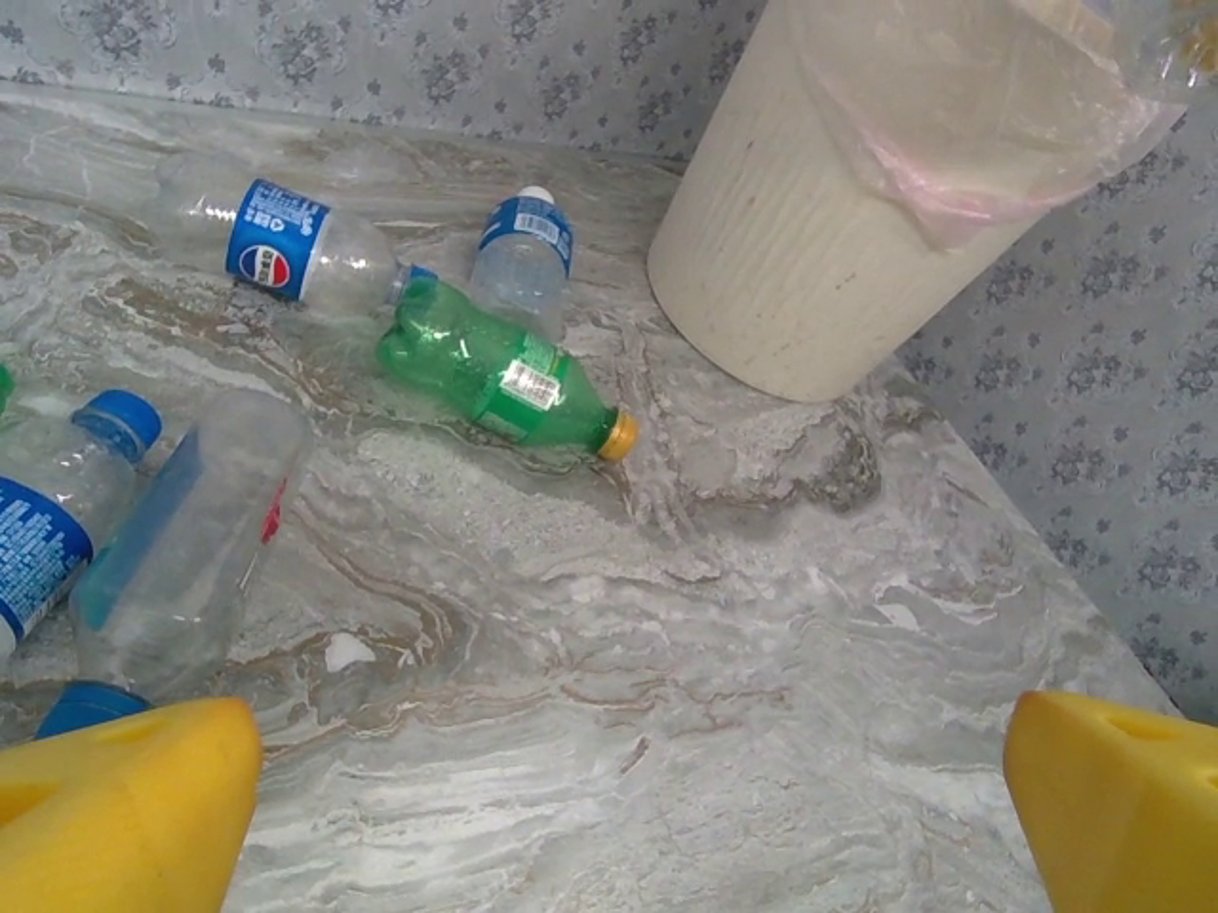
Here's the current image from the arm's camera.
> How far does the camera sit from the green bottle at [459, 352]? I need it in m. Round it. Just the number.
0.41
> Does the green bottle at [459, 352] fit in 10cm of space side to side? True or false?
true
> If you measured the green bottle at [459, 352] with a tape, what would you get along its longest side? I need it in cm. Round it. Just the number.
16
